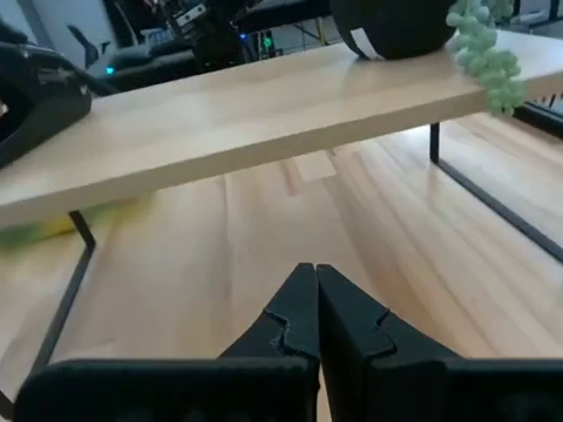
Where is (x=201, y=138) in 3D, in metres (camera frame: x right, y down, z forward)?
(-0.043, -0.039, 0.206)

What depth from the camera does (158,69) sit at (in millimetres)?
1062

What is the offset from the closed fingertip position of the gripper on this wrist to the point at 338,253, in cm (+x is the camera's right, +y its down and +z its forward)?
(3.9, 1.8, 22.3)

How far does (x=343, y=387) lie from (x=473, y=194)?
0.350 metres

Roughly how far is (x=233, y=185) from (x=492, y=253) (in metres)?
0.291

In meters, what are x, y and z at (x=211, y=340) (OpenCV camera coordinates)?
(-0.051, 0.094, 0.276)

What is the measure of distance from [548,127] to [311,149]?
0.409 metres

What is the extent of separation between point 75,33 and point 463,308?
4549 millimetres

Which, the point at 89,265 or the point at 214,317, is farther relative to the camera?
the point at 89,265

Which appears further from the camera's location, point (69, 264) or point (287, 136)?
point (69, 264)

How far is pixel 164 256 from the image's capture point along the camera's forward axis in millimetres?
374

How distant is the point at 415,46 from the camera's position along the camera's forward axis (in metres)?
0.263

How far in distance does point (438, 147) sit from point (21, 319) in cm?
45.2

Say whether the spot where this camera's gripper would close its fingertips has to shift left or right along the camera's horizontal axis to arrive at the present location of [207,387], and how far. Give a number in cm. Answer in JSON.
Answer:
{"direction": "left", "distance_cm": 1.8}

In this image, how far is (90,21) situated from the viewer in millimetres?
3802

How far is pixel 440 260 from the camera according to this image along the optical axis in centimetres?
30.4

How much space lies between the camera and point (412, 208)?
1.218 ft

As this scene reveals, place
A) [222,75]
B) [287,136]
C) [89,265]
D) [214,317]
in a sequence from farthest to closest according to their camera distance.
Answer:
[89,265] > [222,75] > [214,317] > [287,136]

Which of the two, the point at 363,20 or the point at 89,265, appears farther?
the point at 89,265

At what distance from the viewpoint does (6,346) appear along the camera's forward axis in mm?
307

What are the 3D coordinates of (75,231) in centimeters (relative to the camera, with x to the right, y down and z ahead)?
(-23.9, 2.4, 44.4)

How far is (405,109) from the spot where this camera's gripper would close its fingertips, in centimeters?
12.0

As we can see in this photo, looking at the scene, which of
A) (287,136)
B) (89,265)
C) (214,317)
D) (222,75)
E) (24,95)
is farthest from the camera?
(89,265)

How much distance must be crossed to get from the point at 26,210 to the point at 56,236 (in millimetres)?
297

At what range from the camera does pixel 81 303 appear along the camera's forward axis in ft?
1.109

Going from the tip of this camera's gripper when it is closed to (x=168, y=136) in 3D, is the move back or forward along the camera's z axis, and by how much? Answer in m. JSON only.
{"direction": "forward", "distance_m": 0.111}

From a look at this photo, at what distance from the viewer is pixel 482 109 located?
19.6 cm
